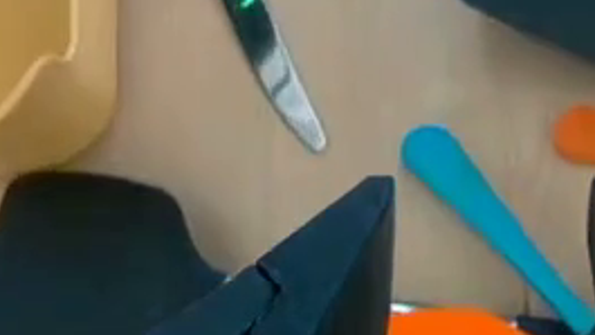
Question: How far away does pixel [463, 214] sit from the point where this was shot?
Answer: Roughly 11.2 inches

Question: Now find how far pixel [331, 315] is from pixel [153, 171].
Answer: Roughly 10.6 inches

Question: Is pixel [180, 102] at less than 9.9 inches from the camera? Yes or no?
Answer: No

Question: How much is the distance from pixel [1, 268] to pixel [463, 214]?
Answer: Roughly 7.6 inches

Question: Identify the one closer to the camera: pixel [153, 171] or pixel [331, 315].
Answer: Pixel [331, 315]

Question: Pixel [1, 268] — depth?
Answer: Roughly 13.1 inches

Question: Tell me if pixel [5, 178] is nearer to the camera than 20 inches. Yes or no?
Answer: Yes

